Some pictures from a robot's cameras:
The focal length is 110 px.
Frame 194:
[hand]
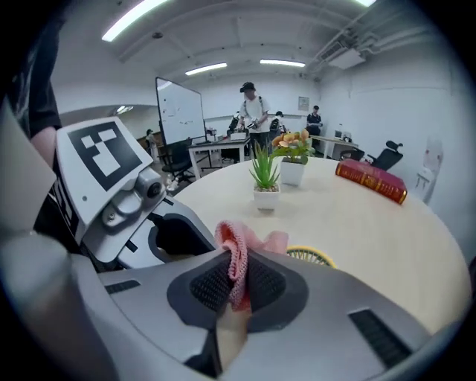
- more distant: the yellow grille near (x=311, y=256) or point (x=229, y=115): point (x=229, y=115)
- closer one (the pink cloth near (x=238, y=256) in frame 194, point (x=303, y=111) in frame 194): pink cloth near (x=238, y=256) in frame 194
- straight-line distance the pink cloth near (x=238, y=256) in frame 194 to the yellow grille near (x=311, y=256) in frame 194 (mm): 86
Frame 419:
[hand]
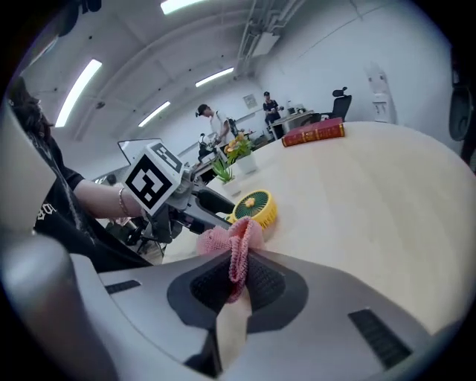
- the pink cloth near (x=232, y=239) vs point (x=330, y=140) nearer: pink cloth near (x=232, y=239)
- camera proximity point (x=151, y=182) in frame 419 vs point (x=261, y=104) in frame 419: point (x=151, y=182) in frame 419
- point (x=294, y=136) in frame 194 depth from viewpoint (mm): 273
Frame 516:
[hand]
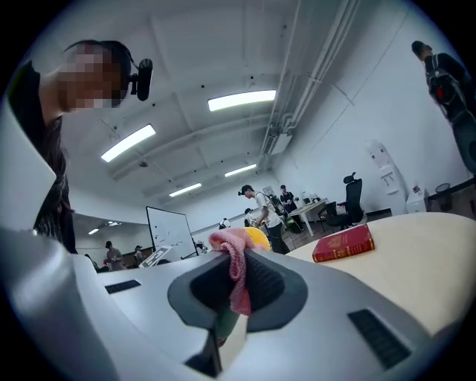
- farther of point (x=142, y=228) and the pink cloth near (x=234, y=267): point (x=142, y=228)
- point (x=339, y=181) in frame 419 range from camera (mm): 180
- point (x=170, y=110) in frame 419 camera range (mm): 3473
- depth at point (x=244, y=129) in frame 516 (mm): 3023
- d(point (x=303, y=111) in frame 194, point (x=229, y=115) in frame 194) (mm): 2884
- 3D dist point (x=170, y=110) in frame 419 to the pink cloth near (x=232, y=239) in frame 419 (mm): 5473
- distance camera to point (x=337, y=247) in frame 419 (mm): 103
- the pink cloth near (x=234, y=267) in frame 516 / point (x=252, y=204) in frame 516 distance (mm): 4905
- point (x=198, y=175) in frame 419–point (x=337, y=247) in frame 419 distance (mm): 1617
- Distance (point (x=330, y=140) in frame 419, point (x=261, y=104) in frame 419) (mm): 5157
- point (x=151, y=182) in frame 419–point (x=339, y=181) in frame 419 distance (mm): 311
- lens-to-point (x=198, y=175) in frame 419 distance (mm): 1523
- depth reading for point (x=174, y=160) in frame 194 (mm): 1732
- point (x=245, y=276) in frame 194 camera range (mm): 92
